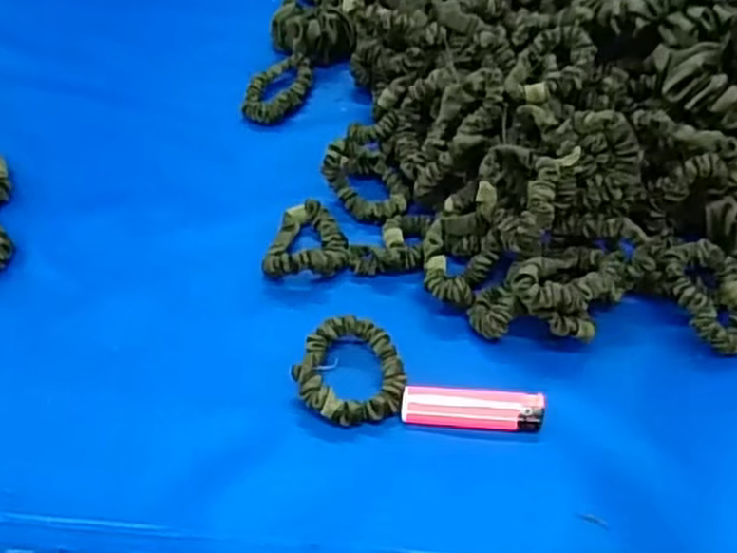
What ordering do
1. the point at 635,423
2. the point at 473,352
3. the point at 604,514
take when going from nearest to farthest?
1. the point at 604,514
2. the point at 635,423
3. the point at 473,352

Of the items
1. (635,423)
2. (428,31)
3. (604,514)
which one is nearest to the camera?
(604,514)

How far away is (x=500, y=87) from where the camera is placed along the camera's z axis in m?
0.528

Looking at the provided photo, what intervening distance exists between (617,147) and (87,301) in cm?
36.1

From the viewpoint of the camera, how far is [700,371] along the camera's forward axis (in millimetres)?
465

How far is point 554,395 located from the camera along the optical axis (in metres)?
0.448

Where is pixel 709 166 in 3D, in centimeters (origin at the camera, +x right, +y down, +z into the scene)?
(22.0, -7.1, 48.9)

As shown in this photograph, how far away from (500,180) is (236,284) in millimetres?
193

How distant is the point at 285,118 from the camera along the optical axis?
25.00 inches

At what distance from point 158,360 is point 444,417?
18.4 centimetres

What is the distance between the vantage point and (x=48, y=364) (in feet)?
1.546

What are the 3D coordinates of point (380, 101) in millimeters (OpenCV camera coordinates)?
(9, -135, 586)

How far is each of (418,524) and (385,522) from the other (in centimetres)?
1.7

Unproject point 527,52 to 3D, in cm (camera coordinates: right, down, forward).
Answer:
(11.5, -16.2, 54.9)

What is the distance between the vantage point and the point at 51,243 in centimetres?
53.9

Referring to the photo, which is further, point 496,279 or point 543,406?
point 496,279

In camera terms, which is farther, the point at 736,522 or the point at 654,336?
the point at 654,336

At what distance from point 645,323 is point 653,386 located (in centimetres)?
4.8

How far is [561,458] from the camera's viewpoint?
41.9cm

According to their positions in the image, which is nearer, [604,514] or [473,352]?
[604,514]

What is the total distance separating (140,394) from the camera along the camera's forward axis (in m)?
0.463

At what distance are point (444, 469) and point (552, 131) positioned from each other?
21.8 cm

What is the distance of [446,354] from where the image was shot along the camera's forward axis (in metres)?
0.482
